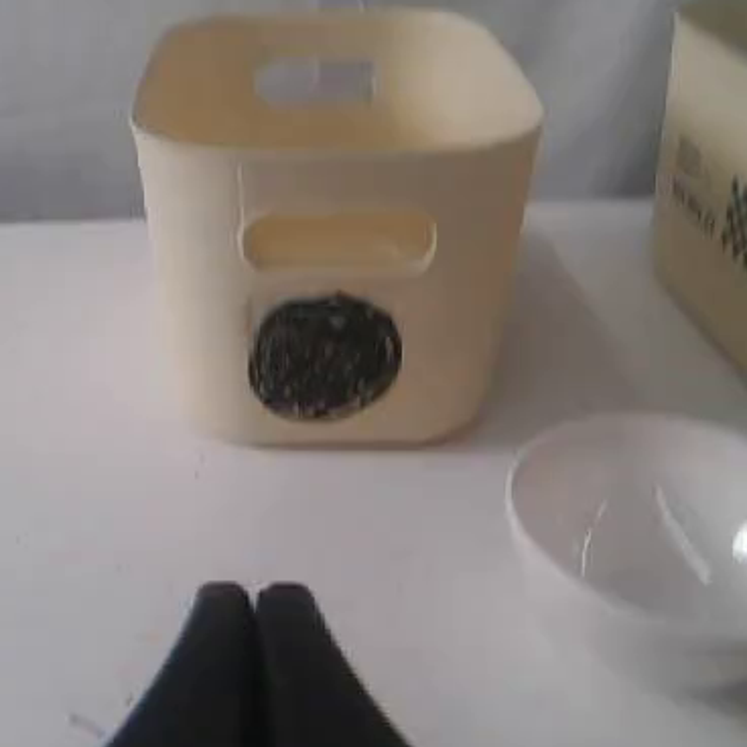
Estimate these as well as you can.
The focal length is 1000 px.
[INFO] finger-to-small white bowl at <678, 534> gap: 32.4 cm
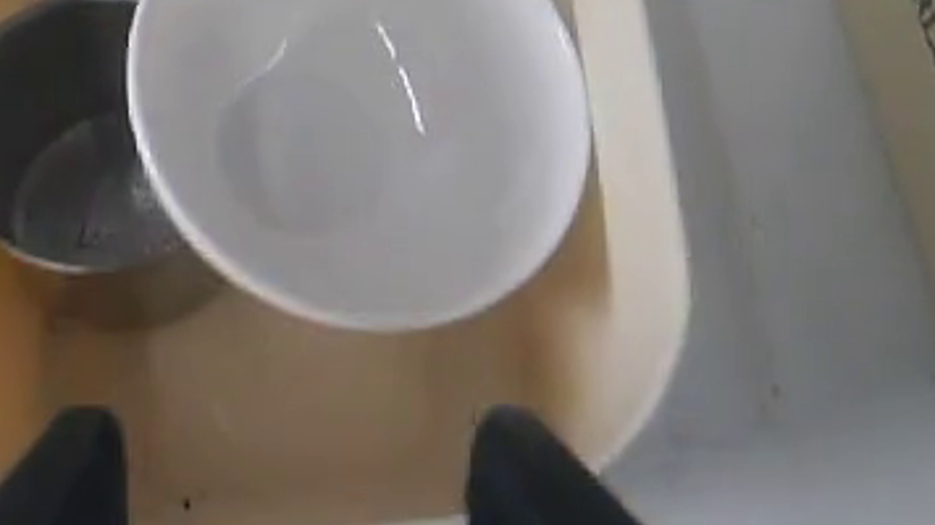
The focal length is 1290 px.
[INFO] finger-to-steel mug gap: 30.6 cm
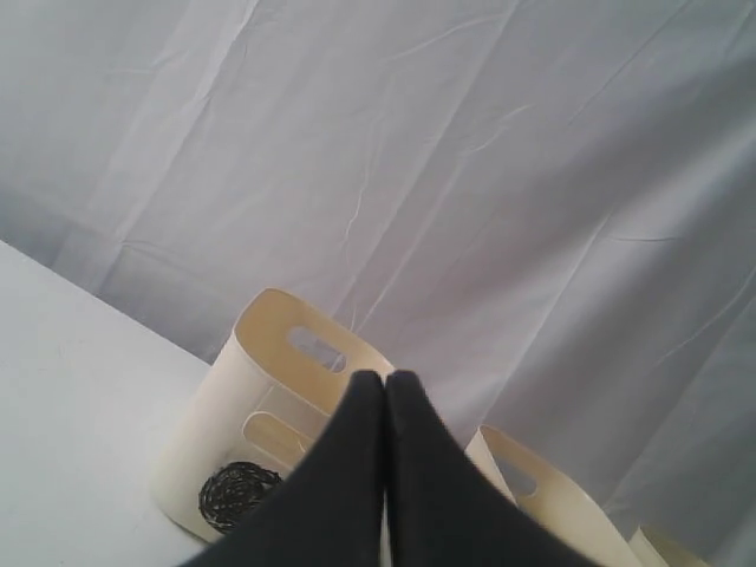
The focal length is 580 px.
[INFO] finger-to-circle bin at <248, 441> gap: 33.6 cm
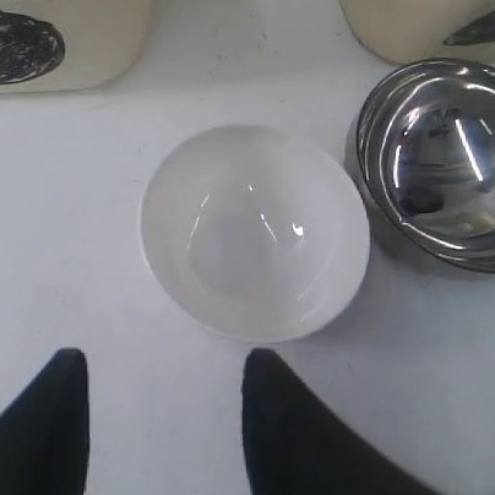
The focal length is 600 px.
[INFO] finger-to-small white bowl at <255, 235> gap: 22.9 cm
